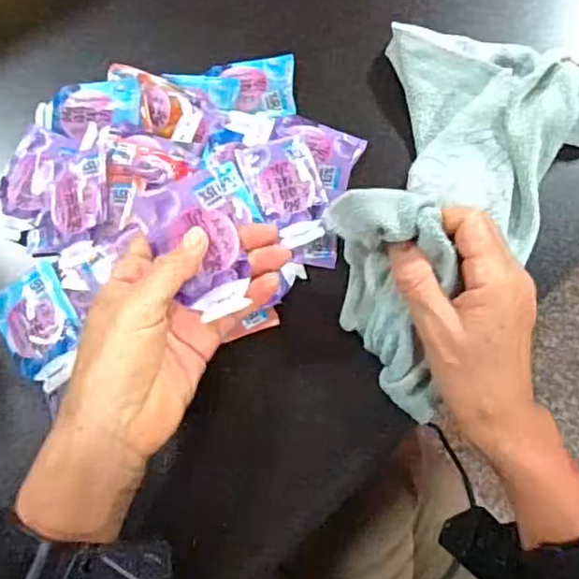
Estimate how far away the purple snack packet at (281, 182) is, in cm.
40.8
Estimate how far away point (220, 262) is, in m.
0.33
